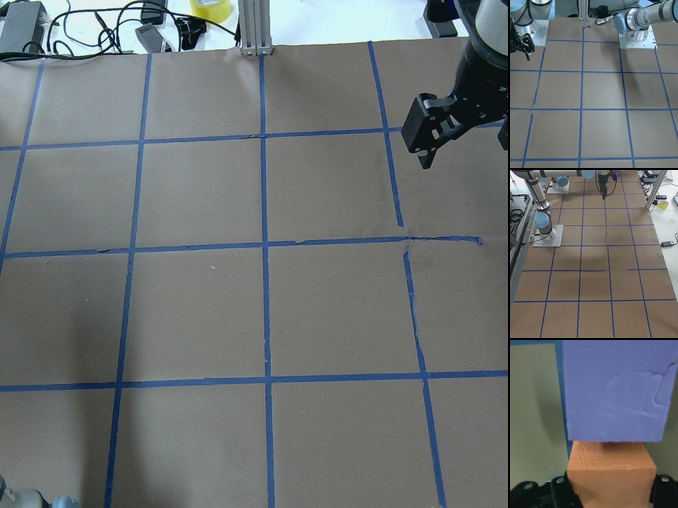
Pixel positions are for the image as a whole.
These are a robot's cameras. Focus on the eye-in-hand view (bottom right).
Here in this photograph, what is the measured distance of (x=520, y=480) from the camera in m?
0.19

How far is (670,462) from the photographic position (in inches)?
6.93

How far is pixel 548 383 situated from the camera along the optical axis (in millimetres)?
149

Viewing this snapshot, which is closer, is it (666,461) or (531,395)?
(531,395)

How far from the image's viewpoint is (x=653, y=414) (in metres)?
0.09

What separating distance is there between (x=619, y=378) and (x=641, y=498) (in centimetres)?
6.2

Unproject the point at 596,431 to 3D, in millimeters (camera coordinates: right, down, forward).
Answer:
(2, 4, 98)

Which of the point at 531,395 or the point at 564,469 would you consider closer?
the point at 531,395

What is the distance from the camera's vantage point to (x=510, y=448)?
174 millimetres

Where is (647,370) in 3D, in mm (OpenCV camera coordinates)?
(28, -28, 85)

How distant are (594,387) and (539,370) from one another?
0.259 feet

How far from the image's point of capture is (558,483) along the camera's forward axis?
4.15 inches

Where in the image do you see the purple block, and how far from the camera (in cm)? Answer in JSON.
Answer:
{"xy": [617, 388], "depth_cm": 8.9}

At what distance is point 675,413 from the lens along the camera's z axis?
0.16 metres

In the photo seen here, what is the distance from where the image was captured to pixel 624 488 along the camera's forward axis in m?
0.11

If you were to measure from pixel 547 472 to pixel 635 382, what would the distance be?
0.473 feet

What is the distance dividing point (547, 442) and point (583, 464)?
75 millimetres

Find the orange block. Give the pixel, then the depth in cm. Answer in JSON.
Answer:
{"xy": [611, 469], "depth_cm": 10.4}

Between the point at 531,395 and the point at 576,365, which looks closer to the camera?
the point at 576,365
